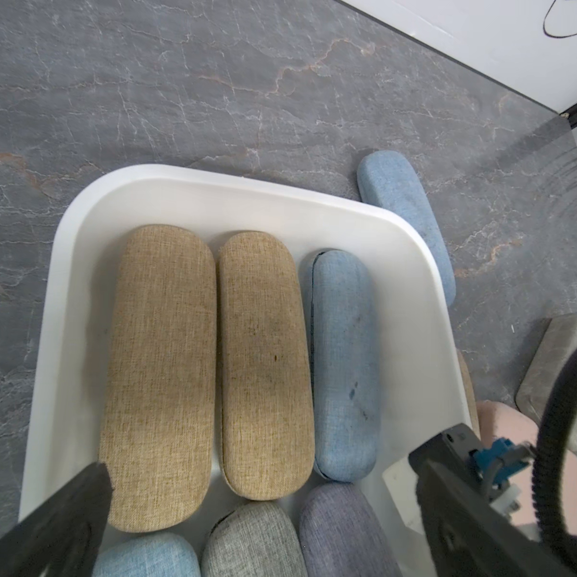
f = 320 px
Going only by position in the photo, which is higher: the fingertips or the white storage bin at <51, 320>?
The white storage bin at <51, 320>.

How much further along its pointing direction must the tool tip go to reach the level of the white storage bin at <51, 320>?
5.4 cm.

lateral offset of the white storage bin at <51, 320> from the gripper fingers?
Left 9.1 cm.

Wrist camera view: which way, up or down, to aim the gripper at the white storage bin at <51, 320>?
Up.

